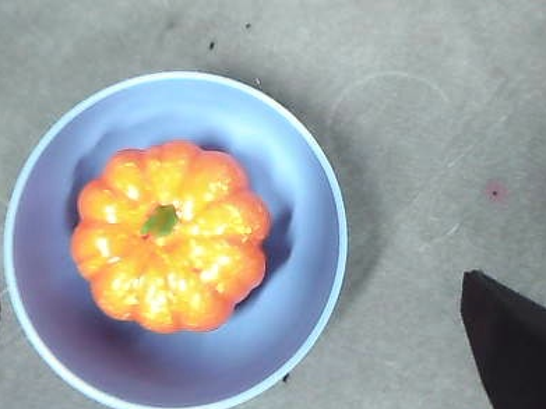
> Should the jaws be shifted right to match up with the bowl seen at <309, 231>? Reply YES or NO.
YES
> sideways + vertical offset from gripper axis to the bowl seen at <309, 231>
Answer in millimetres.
35 millimetres right, then 64 millimetres down
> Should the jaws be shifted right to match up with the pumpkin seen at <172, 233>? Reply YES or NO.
NO
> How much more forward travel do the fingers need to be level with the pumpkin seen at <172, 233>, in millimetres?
Roughly 114 millimetres
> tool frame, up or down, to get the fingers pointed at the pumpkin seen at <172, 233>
Down
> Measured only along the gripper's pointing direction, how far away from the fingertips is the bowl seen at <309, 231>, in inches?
Roughly 5.5 inches
